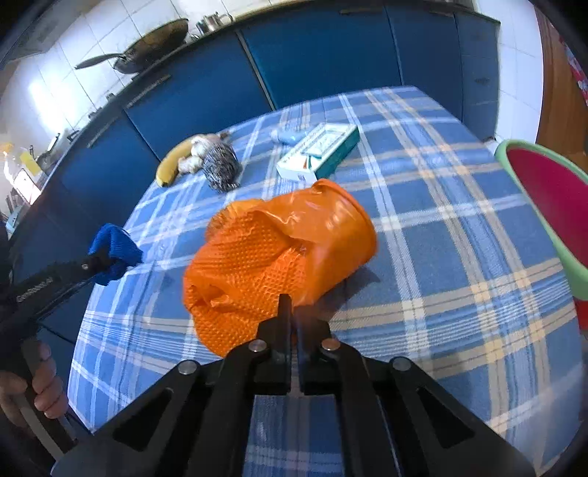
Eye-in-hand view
Let me check the distance from the surface at (401, 302) to the surface at (230, 243). In mm, please. Digits only. Answer: 107
What's the 3D distance the surface at (273, 255) to the surface at (379, 298) in mm? Digits only. Answer: 69
Of the surface at (337, 63) and the surface at (130, 222), which sits deeper in the scene? Answer: surface at (337, 63)
Now determine: the surface at (273, 255) or the surface at (143, 127), which is farther from the camera? Answer: surface at (143, 127)
Depth reading at the surface at (230, 243) in mm? Digits only. Answer: 131
the depth at the surface at (401, 302) in mm? Digits only. Answer: 118
For the log: distance between the surface at (143, 127) and the surface at (130, 222) in mm? Digits only. Answer: 362
